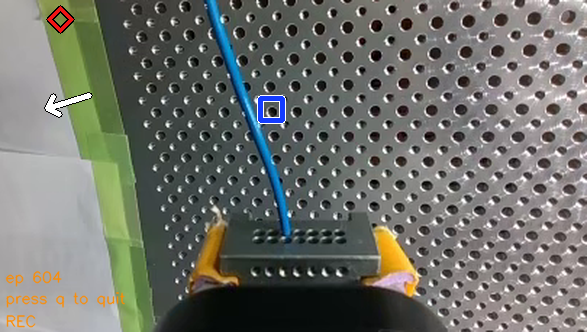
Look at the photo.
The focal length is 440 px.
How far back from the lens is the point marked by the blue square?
34.9cm.

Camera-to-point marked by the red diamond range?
35.5cm.

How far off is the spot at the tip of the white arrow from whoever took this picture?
38.9cm.

